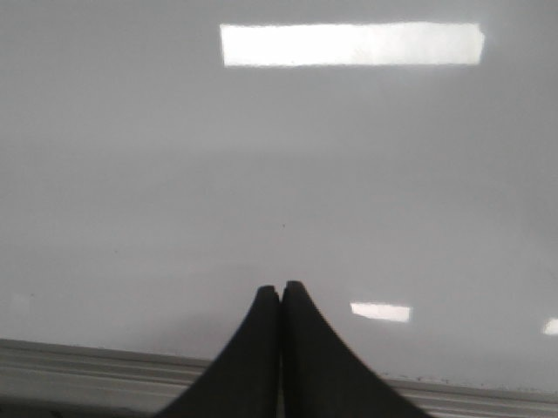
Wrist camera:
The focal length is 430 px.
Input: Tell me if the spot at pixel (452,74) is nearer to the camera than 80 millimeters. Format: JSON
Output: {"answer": false}
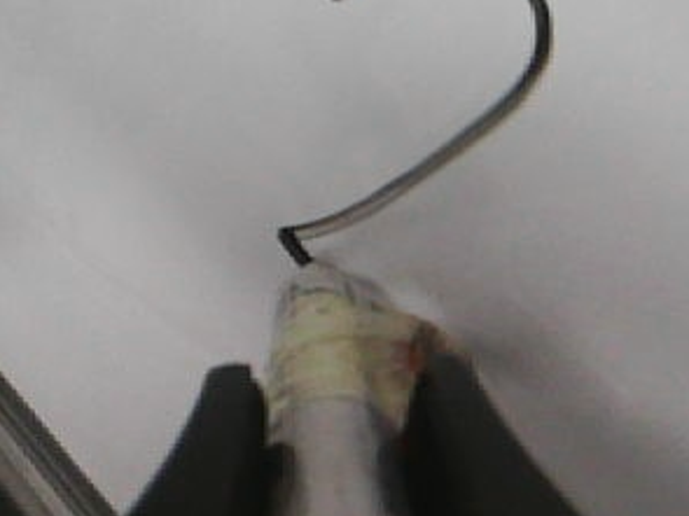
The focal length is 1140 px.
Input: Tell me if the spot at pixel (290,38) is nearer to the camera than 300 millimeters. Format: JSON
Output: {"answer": true}
